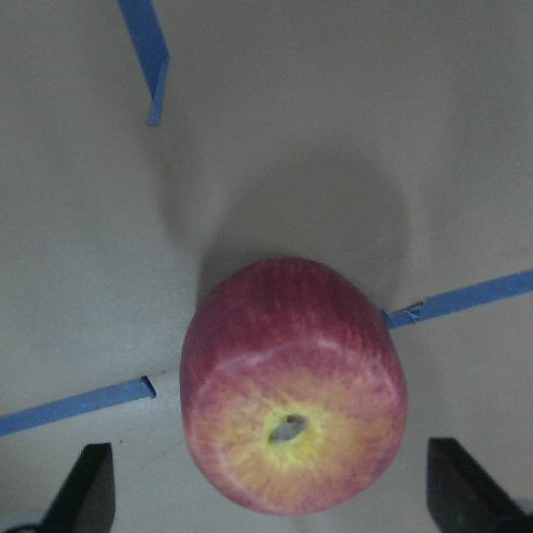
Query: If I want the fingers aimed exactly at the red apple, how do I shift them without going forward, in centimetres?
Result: 0.6 centimetres to the right, 2.6 centimetres up
